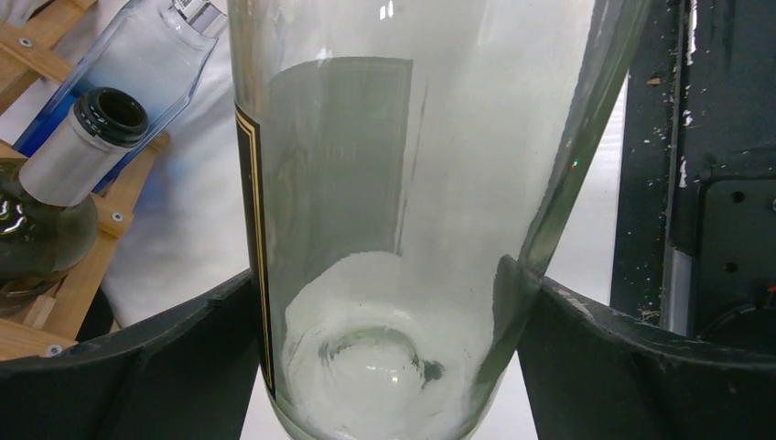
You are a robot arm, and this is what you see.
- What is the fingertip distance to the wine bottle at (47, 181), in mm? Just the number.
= 178
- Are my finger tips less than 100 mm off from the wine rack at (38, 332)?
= No.
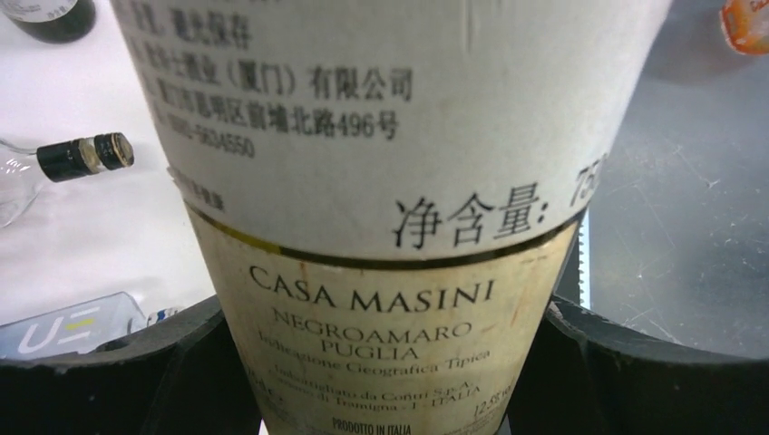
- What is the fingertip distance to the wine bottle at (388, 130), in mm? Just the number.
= 111
